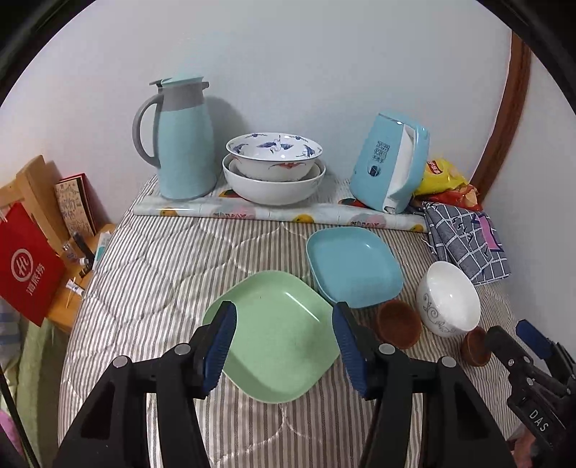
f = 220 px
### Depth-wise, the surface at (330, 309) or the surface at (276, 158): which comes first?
surface at (330, 309)

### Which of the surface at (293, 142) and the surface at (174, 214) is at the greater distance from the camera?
surface at (293, 142)

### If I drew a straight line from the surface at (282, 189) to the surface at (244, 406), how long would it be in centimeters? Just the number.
30.8

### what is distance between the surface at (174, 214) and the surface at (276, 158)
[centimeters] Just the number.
24.7

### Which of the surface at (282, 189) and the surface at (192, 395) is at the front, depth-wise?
surface at (192, 395)

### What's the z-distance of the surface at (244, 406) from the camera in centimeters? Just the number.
19.6

